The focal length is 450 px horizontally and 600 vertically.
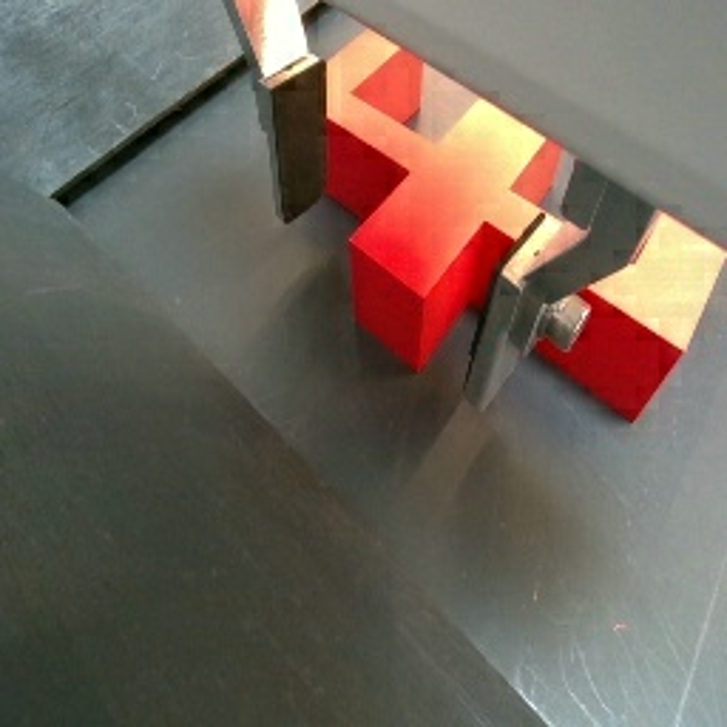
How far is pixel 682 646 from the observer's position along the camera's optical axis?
11.5cm

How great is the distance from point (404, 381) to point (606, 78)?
10.6 centimetres

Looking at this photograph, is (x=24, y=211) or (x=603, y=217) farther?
(x=24, y=211)

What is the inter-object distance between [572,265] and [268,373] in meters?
0.102

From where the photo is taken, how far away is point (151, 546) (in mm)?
79

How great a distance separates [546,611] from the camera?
120mm

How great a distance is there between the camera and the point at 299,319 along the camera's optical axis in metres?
0.168

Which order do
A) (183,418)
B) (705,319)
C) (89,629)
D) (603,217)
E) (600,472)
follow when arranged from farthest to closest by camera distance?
(705,319), (600,472), (183,418), (603,217), (89,629)

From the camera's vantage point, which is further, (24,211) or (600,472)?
(24,211)

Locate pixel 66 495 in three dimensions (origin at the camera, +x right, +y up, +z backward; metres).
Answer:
(-0.050, -0.017, -0.077)

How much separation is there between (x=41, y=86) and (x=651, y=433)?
0.864ft

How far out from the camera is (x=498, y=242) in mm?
146

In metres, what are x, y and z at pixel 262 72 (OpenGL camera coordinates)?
(-0.028, 0.066, -0.133)

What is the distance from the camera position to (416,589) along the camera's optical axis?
11.3 centimetres

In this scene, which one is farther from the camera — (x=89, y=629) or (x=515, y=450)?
(x=515, y=450)

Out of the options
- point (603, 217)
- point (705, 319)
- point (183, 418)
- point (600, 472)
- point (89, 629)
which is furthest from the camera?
point (705, 319)

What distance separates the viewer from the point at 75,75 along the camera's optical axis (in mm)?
201

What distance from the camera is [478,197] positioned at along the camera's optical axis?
5.88 inches

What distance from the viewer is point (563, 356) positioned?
150 millimetres

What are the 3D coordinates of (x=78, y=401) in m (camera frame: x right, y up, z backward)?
(-0.062, -0.006, -0.098)

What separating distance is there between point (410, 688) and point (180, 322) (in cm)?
12.8

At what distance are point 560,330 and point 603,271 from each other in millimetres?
19

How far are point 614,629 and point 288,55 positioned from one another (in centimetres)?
15.4
